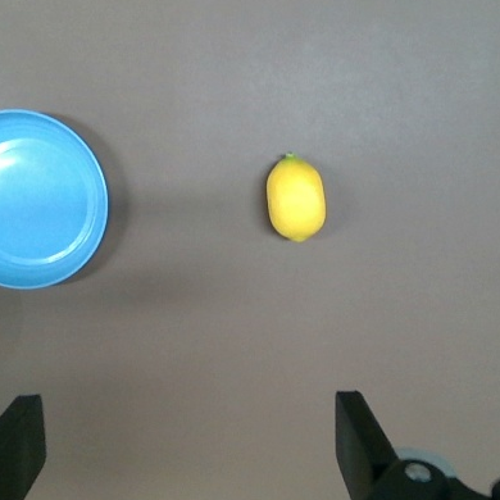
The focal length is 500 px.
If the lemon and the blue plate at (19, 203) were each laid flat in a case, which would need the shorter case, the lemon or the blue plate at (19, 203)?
the lemon
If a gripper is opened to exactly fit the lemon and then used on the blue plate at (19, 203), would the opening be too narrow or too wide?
too narrow
